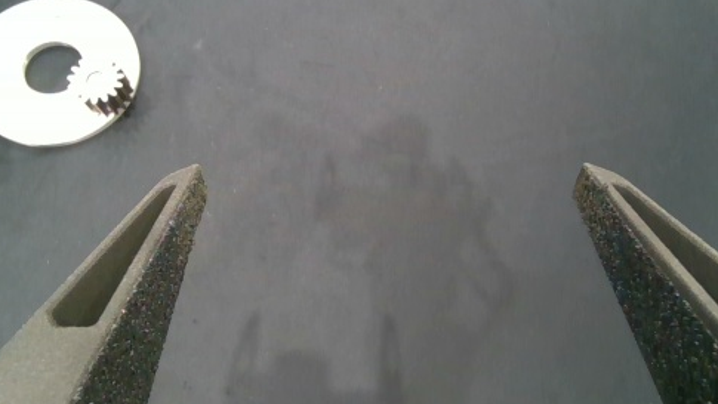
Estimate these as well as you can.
Tell me which of the spot at [586, 80] and the spot at [471, 345] is more distant from the lens.
[a] the spot at [586, 80] [b] the spot at [471, 345]
-> [a] the spot at [586, 80]
Tell me which of the spot at [132, 233] and the disc at [14, 98] is more distant from the lens.
[a] the spot at [132, 233] [b] the disc at [14, 98]
-> [b] the disc at [14, 98]
Tell me which of the spot at [206, 176] and the spot at [49, 354] is more distant from the lens.
[a] the spot at [206, 176] [b] the spot at [49, 354]
-> [a] the spot at [206, 176]
I want to know how far the spot at [299, 77] is from the camera.
[a] 34.5 inches [b] 17.1 inches
-> [b] 17.1 inches
